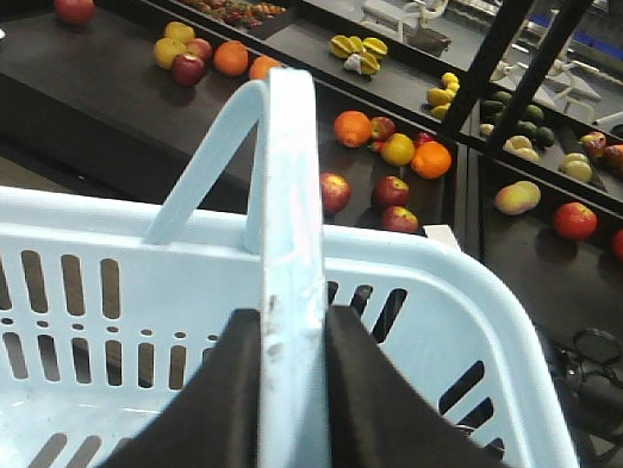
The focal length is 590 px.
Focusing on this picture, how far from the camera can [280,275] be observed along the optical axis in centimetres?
12.6

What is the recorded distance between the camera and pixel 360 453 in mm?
79

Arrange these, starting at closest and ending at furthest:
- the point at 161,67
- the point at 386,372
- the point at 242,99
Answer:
the point at 386,372 < the point at 242,99 < the point at 161,67

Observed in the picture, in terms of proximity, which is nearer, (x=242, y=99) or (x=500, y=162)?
(x=242, y=99)

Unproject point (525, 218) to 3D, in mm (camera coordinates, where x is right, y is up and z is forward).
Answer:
(532, 40, 1488)

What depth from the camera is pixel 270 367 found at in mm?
113

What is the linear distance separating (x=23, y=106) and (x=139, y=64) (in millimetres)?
437

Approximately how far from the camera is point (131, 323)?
0.931 ft

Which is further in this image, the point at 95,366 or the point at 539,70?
the point at 539,70

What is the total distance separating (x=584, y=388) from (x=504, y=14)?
42.46 inches

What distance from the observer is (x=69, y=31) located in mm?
1390

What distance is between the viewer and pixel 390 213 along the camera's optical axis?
109.9cm

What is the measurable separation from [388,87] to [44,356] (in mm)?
1785

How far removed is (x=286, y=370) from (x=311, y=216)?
0.039 meters

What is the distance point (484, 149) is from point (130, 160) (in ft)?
3.184

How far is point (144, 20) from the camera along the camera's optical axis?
1.585 meters

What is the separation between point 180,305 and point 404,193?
951 millimetres

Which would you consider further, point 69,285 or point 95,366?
point 95,366

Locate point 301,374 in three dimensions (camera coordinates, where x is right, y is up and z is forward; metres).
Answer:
(-0.002, -0.026, 0.113)

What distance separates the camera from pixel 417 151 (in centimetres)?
143.9

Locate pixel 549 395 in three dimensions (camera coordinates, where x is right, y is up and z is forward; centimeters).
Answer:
(8.9, -6.0, 22.9)

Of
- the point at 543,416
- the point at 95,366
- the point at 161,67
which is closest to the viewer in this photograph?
the point at 543,416

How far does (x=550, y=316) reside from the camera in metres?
1.151
